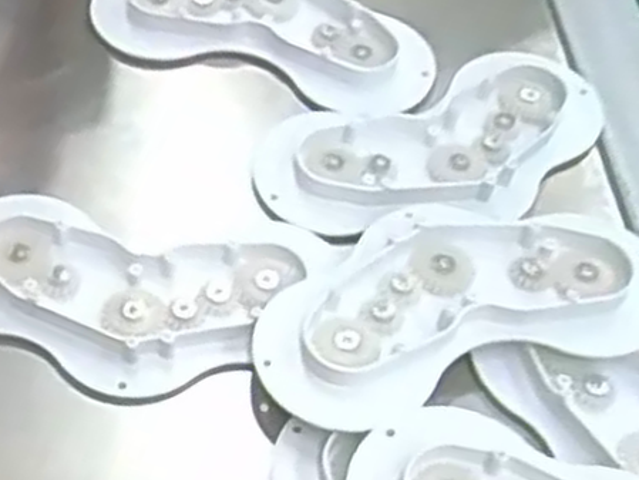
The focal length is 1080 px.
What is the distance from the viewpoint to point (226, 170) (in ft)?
1.418

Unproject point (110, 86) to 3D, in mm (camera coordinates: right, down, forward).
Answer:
(-89, -65, 457)

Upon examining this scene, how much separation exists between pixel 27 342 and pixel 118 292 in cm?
3.8

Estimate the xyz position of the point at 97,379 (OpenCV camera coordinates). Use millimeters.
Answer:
(-78, 49, 372)

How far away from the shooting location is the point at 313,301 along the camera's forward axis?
381 millimetres

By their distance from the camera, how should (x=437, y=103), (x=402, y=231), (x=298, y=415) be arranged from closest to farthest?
(x=298, y=415) < (x=402, y=231) < (x=437, y=103)

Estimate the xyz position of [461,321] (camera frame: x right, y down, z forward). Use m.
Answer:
(0.048, 0.028, 0.378)

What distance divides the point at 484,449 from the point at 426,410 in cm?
2.3

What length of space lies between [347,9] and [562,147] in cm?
10.8

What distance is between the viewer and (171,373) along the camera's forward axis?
0.380 meters

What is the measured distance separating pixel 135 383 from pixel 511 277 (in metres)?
0.140

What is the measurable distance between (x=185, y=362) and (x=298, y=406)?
0.047 m

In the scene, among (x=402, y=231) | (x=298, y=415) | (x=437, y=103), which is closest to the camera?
(x=298, y=415)

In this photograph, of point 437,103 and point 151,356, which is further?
point 437,103

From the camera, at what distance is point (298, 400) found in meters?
0.361

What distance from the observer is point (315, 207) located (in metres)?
0.426

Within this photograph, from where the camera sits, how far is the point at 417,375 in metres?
0.363

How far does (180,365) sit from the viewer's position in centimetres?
38.0

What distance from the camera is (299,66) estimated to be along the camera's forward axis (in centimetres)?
46.8

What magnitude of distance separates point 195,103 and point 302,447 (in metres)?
0.161

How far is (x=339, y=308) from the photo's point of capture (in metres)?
0.379

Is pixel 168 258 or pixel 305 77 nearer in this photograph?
pixel 168 258
